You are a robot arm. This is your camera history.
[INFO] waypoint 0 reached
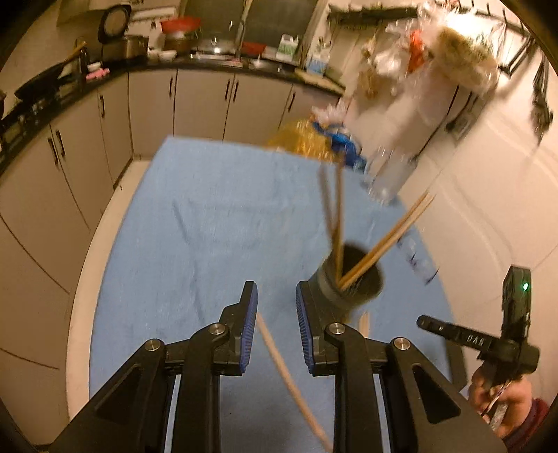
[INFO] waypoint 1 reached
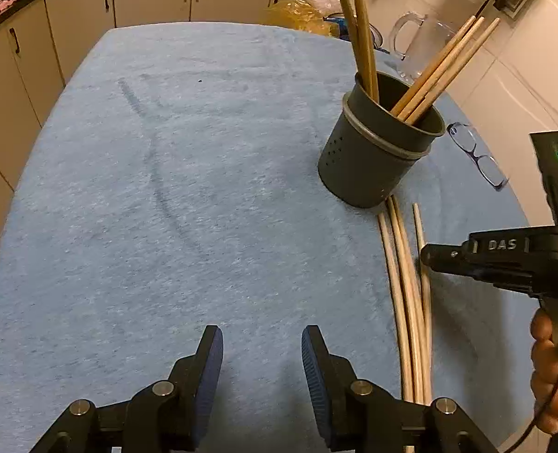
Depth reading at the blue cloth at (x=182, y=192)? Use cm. 21.6
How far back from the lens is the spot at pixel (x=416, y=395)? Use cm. 16.6
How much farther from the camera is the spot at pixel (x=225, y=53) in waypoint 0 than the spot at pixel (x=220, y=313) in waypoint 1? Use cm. 105.4
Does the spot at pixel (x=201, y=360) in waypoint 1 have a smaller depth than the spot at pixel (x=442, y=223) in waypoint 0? yes
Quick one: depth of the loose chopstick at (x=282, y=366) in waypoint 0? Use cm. 23.2
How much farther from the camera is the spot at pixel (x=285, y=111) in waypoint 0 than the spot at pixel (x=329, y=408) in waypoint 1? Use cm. 119.4
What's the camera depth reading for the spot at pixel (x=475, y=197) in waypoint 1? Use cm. 32.7
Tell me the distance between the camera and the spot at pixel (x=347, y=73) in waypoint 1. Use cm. 40.2
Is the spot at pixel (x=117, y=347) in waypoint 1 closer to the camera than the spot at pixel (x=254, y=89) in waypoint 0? yes
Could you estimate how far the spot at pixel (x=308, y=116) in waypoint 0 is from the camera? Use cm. 129.9
